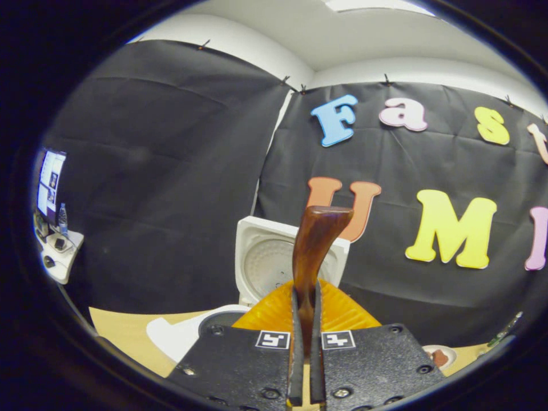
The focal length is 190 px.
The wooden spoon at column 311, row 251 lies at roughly 10 centimeters from the camera.
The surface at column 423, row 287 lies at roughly 42 centimeters from the camera.
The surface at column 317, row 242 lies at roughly 10 centimeters from the camera.
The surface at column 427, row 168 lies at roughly 52 centimeters from the camera.
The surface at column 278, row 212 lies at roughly 84 centimeters from the camera.
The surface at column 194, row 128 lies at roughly 72 centimeters from the camera.
